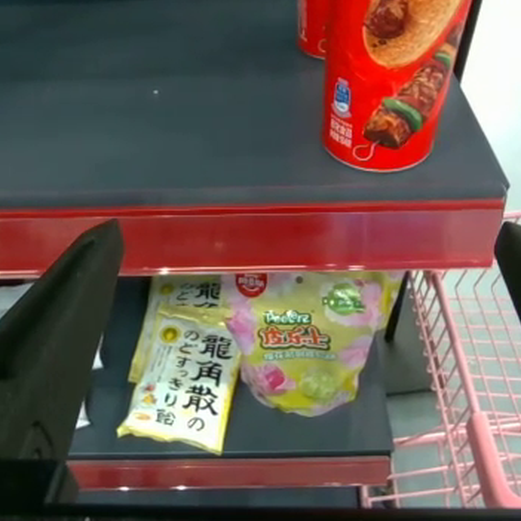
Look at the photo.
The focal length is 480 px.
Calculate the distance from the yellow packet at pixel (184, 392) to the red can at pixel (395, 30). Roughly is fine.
51 centimetres.
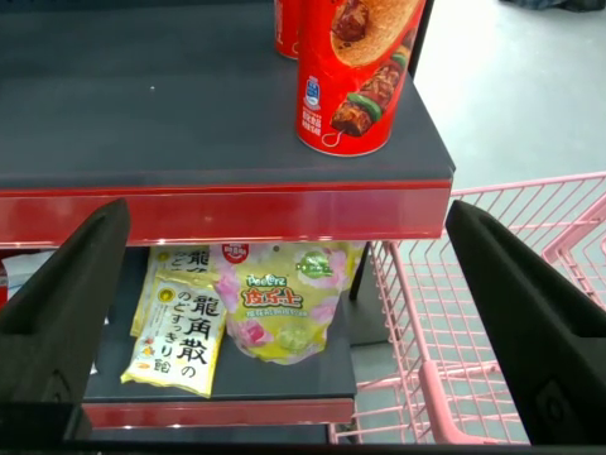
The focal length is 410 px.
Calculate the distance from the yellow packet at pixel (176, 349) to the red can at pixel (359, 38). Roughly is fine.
50 centimetres.
